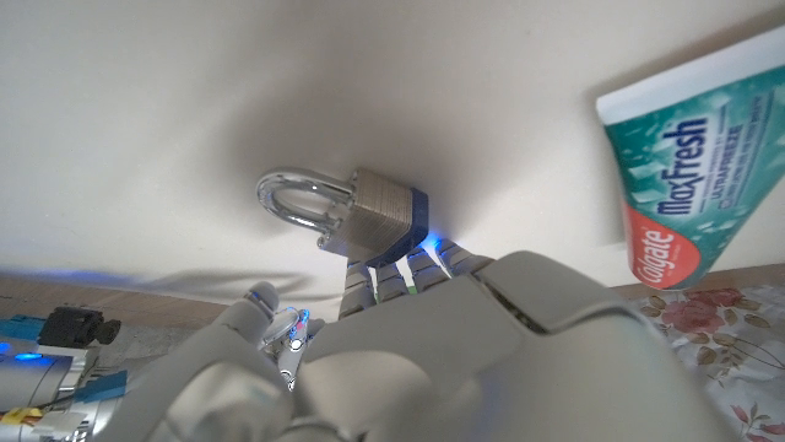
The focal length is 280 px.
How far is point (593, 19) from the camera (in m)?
0.065
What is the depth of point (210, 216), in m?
0.149
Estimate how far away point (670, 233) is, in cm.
11.8
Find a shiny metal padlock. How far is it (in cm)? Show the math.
Location: (350, 214)
Edge pixels: (260, 178), (423, 240)
Span in pixels = √((423 - 260)² + (240 - 178)²) = 174 px
Actual span ≈ 7.0 cm
Distance from the camera = focal length × actual span / span in pixels = 280 × 7.0 / 174 = 11.3 cm
